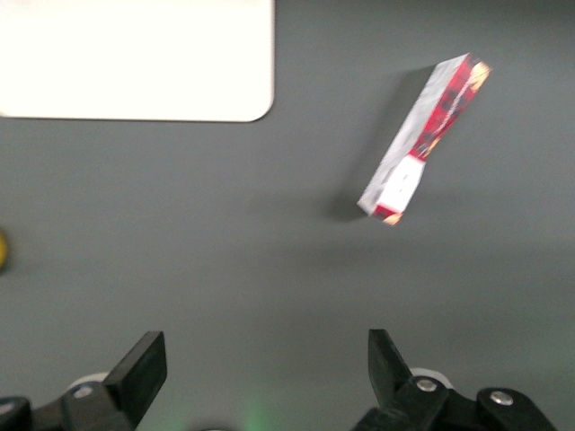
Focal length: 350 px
farther object (pixel (144,399) | pixel (429,109)) ... pixel (429,109)
pixel (124,122) depth estimate ... 49.4 cm
pixel (181,20) z-depth ... 46.2 cm
pixel (39,69) to pixel (522,85) dist ... 68.2 cm
